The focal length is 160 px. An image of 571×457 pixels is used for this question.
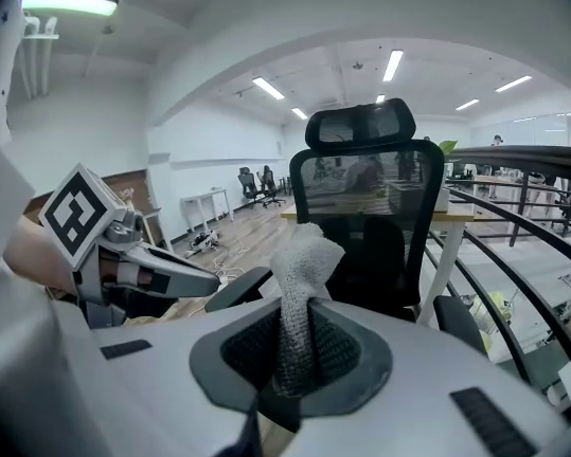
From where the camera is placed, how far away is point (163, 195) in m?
2.509

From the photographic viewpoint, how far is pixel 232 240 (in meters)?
2.519

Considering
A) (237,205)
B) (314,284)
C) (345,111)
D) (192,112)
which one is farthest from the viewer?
(237,205)

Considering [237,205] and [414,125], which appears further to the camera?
[237,205]

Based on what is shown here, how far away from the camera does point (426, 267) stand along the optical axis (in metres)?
1.107

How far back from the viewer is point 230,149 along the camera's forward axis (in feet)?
12.549

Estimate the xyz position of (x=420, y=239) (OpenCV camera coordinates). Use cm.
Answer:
(39.6, 3.8, 38.3)

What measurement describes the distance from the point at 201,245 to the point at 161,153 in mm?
1758

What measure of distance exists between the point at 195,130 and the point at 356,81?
429.5 cm

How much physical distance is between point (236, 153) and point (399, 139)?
4433mm

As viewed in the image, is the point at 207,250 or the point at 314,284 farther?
the point at 207,250

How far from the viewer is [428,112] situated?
3191 millimetres

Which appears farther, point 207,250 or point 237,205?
point 237,205

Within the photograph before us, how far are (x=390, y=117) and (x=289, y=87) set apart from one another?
462.0 centimetres

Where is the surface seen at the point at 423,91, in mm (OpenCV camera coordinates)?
(4013, -4017, 2749)

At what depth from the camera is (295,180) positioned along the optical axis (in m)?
0.601

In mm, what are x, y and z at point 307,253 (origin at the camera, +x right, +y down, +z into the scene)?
(15, 17, 108)

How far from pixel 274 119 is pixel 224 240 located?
16.437 feet

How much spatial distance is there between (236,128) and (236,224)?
108.88 inches

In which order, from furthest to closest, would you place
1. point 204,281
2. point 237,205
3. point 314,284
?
point 237,205 → point 204,281 → point 314,284

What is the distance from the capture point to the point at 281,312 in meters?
0.097

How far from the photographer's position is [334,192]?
1.714ft

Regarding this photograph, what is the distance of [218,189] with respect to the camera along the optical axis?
3.257m
